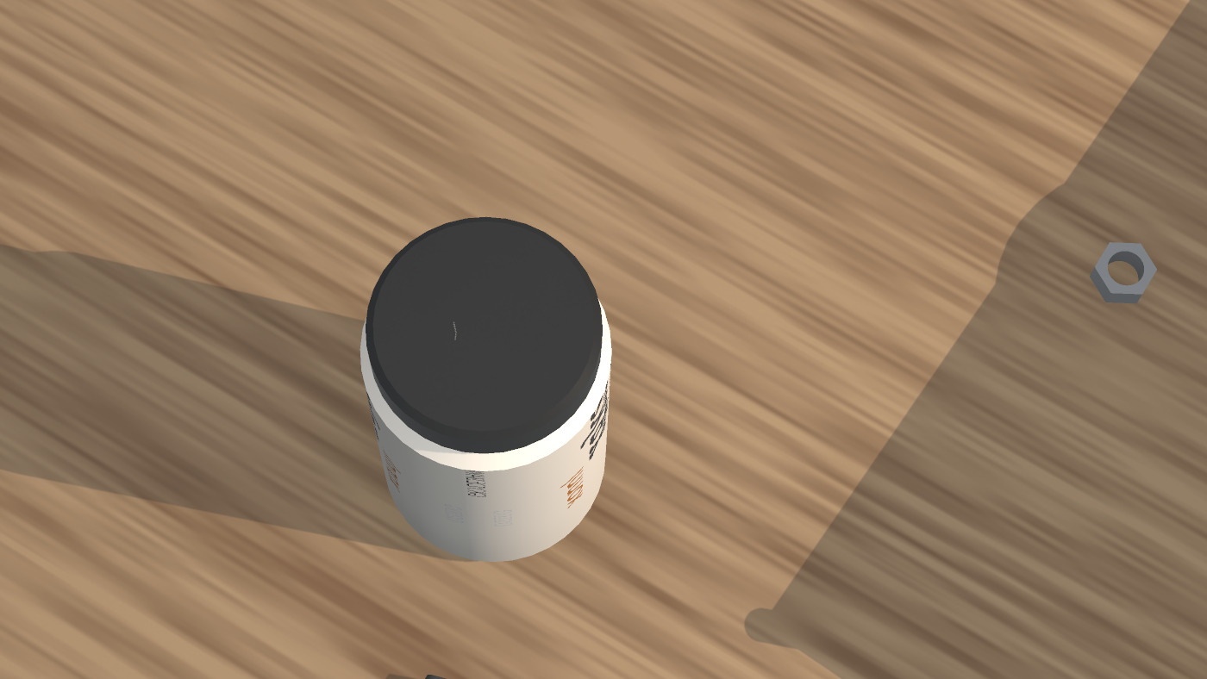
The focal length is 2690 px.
- Let me know the depth of the jar at (488, 387). Use centimeters.
- approximately 66.2 centimetres
- does the camera sit more than 100 centimetres from the surface at (588, 438)
(yes/no)
- no
- what is distance between the jar at (488, 387) and the nut at (1133, 258)
Use centimeters.
- approximately 23.4 centimetres
- depth of the nut at (1133, 258)
Use centimeters.
- approximately 80.0 centimetres
- What's the range from the camera to the surface at (756, 277), in centimeters?
- approximately 80.1 centimetres
- Guess how far the surface at (1097, 677) is from the lens. Use centimeters.
- approximately 76.4 centimetres
